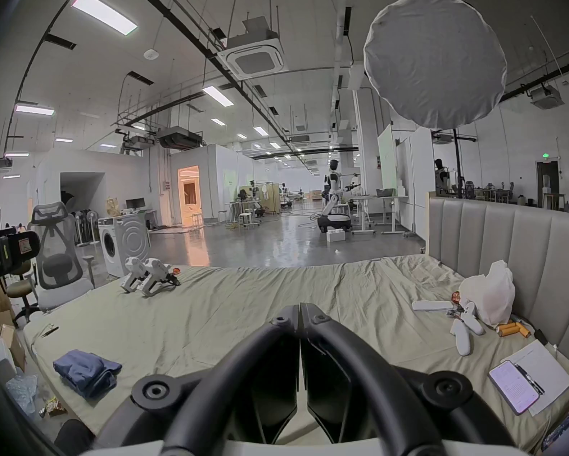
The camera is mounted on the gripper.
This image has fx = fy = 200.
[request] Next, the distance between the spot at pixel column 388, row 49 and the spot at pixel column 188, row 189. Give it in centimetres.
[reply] 804.1 cm.
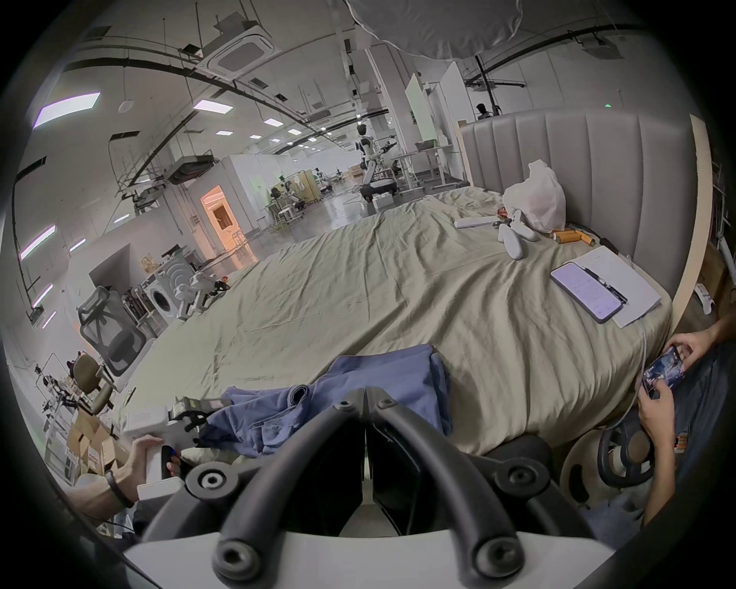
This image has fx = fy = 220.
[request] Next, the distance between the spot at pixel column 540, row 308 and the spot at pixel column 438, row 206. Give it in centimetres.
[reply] 71.1 cm.
